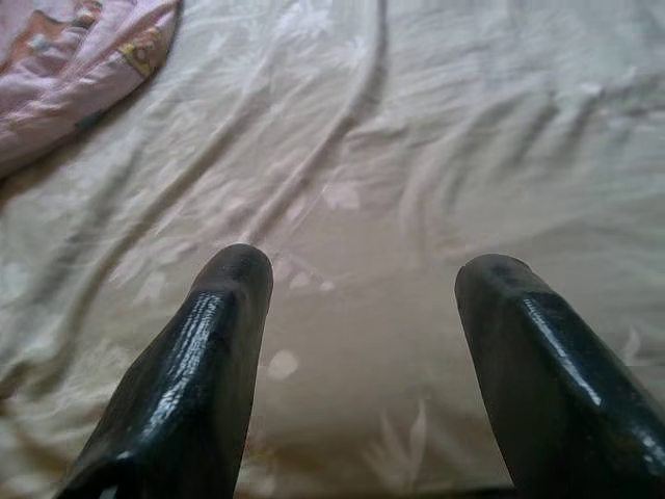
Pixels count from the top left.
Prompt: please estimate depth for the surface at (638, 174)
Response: 31.6 cm.

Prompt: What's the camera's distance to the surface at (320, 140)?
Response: 39.9 cm.

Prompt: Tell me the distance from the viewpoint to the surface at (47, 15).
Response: 60.6 cm.

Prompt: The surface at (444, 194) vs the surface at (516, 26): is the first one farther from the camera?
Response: No.

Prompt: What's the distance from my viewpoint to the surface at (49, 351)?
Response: 32.7 cm.

